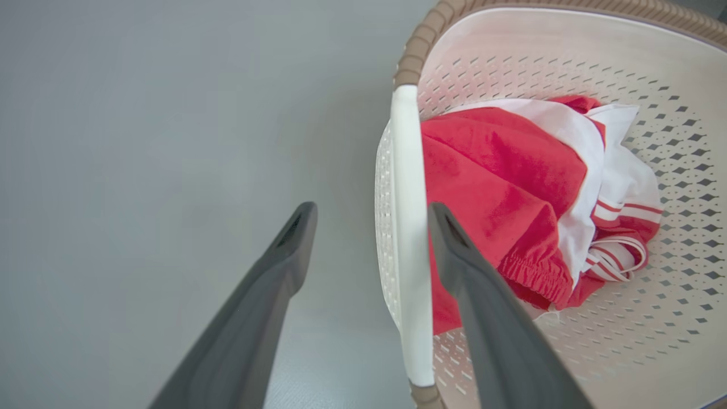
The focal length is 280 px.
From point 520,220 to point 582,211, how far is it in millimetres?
80

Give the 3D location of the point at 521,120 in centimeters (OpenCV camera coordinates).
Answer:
(10.7, -5.1, 18.4)

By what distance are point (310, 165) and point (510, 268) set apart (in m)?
0.16

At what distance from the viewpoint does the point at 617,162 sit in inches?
8.83

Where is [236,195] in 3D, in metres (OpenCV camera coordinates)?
(-0.102, 0.000, 0.221)

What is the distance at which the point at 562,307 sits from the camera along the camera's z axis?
181 millimetres

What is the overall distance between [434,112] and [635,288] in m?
0.22

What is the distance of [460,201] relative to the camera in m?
0.16

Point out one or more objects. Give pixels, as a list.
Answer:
- white handle (405, 227)

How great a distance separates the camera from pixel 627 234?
221 mm

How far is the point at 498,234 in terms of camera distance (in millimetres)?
151

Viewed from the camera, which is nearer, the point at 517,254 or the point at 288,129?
the point at 517,254

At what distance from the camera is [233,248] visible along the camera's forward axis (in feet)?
0.71

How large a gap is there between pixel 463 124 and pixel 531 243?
0.08 m

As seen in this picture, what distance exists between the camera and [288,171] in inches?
8.96

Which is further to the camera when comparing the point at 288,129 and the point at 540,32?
the point at 288,129

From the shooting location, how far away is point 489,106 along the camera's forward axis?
0.21 meters

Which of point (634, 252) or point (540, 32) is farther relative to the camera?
point (634, 252)
